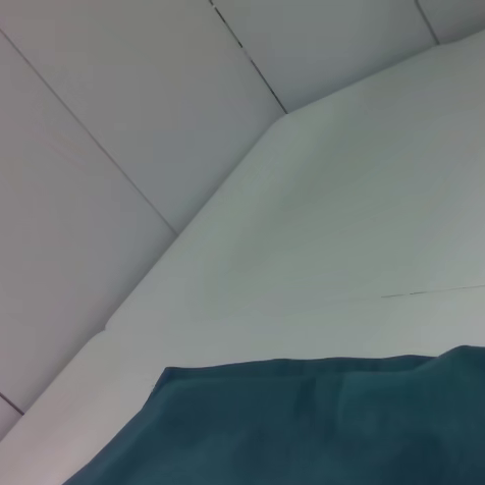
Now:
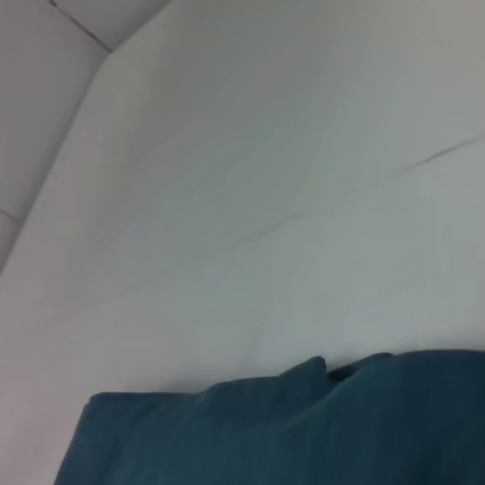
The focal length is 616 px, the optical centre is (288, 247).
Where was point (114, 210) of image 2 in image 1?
[259, 246]
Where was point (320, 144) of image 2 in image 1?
[447, 241]
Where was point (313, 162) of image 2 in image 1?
[437, 254]
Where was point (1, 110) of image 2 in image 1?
[188, 140]
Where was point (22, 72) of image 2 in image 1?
[213, 114]
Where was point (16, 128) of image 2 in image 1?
[195, 157]
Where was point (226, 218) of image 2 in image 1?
[352, 278]
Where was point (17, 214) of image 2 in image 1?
[175, 226]
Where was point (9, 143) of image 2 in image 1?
[186, 167]
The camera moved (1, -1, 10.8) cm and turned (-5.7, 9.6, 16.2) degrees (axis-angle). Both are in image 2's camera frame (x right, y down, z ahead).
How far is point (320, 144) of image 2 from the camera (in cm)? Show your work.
Same point in image 1: (447, 241)
Lens distortion: small
Without the rotation = (447, 241) rotated by (5.7, -9.6, -16.2) degrees = (326, 152)
Disparity in y = 152 − 144 = 8 px, too small to triangulate
Estimated depth ≈ 46.6 cm
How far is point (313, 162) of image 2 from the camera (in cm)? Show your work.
Same point in image 1: (437, 254)
Lens distortion: small
Without the rotation = (437, 254) rotated by (5.7, -9.6, -16.2) degrees = (321, 167)
Disparity in x = 321 − 313 = 8 px, too small to triangulate
Estimated depth ≈ 45.9 cm
